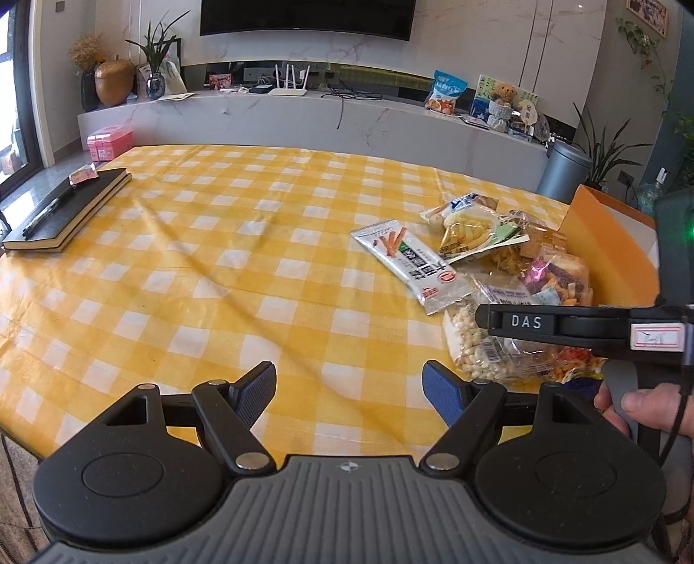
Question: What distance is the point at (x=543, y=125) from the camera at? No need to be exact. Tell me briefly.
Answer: 1.46 m.

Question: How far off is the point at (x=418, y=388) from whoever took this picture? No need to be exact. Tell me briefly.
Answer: Roughly 0.22 m from the viewpoint.

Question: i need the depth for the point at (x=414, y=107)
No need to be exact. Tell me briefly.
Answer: Approximately 1.51 m.

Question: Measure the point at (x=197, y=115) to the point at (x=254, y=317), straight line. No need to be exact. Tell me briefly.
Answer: Roughly 1.76 m in a straight line.

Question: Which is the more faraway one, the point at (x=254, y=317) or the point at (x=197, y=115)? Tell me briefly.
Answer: The farther one is the point at (x=197, y=115).

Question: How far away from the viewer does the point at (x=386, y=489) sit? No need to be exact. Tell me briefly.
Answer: Around 0.05 m.

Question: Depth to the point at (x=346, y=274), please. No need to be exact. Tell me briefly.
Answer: It's roughly 0.30 m from the lens.

